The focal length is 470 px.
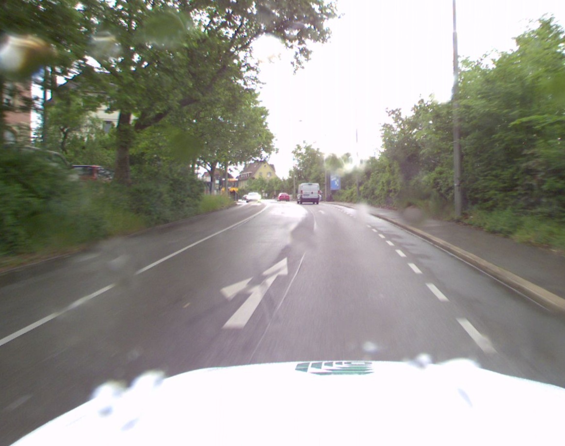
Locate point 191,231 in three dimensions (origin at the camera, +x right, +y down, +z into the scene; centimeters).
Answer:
(-324, 24, 1776)

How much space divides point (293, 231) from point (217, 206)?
18233mm

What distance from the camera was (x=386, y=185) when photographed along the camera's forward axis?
3302 cm

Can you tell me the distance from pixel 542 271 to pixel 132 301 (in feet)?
20.1

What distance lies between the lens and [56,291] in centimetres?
780

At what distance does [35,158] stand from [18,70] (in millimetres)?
2314

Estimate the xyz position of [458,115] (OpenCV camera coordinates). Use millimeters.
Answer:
(5993, -3588, 15137)

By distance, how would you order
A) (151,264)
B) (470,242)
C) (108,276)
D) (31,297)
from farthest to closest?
(470,242), (151,264), (108,276), (31,297)

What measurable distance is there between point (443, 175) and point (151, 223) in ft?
40.5

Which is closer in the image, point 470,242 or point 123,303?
point 123,303

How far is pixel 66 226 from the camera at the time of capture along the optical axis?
13286 mm

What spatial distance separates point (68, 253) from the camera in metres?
12.9

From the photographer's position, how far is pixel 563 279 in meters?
6.51

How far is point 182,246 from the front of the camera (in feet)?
42.0

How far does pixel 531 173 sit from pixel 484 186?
3.00m

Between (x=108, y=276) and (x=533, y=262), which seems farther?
(x=108, y=276)

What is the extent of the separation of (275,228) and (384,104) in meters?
19.6

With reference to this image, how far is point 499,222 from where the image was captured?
12.6 meters

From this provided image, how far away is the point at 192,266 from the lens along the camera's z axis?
30.7 feet

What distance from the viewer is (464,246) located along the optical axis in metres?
10.3

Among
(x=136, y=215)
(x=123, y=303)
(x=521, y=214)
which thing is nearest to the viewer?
(x=123, y=303)

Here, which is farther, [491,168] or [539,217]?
[491,168]

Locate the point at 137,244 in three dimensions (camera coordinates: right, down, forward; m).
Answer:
(-4.12, 0.56, 14.21)
